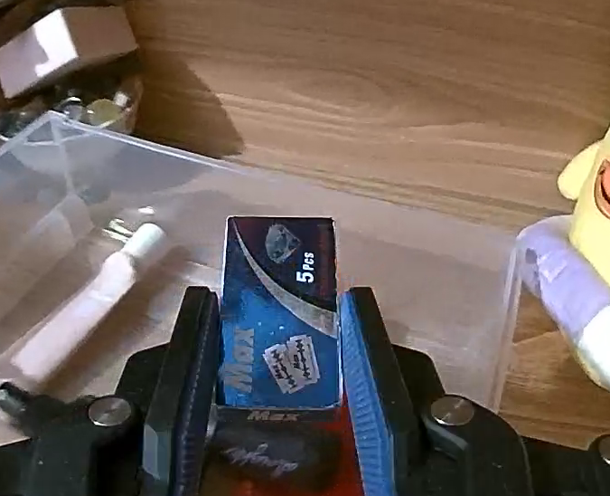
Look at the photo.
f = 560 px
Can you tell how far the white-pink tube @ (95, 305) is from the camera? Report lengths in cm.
Around 26.4 centimeters

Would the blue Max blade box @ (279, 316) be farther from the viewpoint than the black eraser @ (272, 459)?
Nope

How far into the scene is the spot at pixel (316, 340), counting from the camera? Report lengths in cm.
Around 12.1 centimeters

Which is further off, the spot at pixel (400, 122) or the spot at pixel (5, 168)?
The spot at pixel (400, 122)

